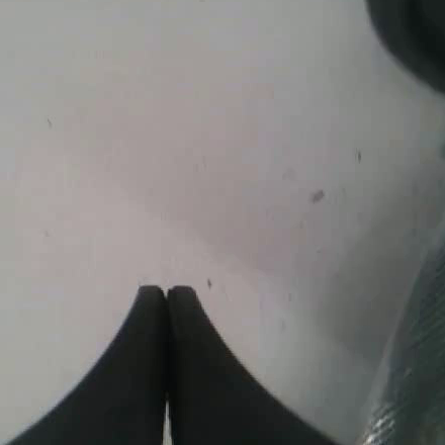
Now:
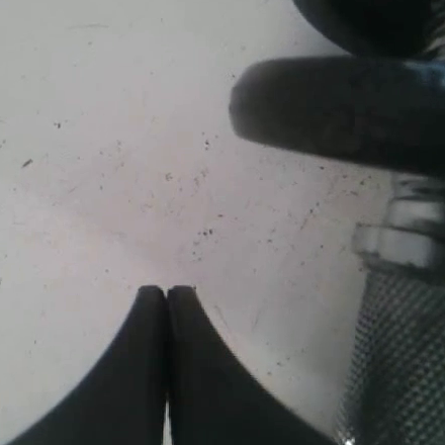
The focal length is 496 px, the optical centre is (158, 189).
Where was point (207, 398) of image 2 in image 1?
on the gripper
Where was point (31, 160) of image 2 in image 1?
[326, 196]
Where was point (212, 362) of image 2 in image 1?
on the gripper
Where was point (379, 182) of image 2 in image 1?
out of view
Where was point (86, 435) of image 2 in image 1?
on the gripper
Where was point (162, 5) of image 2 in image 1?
out of view
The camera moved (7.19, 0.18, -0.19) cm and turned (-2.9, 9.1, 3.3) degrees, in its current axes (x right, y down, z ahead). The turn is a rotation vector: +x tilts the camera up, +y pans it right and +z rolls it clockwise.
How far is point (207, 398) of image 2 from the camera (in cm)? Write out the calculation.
Match in image 1: it moves with the camera, so can't triangulate
Depth by eye ≈ 7.3 cm
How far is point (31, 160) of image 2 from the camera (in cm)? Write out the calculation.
Match in image 1: (326, 196)
Lens distortion: small
Corrected for the turn = (326, 196) rotated by (2.9, -9.1, -3.3) degrees = (242, 164)
Shift in x = 242 - 31 = 211 px
Pixels from centre = 242 - 158 = 84 px
Depth = (focal length * move right - pixels from centre * move ahead) / shift = (496 * 7.19 - 84 * (-0.19)) / 211 = (3566.24 - (-15.96)) / 211 = 3582.2 / 211 = 17.0 cm
